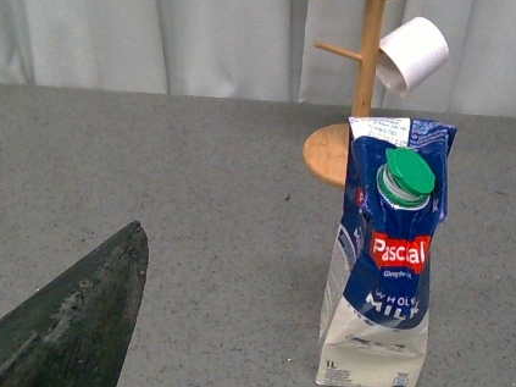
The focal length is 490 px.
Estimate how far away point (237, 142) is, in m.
0.633
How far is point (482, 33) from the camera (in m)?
0.670
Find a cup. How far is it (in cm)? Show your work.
Position in the image: (415, 49)
Edge pixels: (379, 79), (438, 30)
Apparent span = sqrt((438 - 379)^2 + (79 - 30)^2) = 77 px
Physical span ≈ 8.5 cm
Depth = focal length * physical span / apparent span = 490 * 8.5 / 77 = 54.1 cm
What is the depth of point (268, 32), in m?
0.672
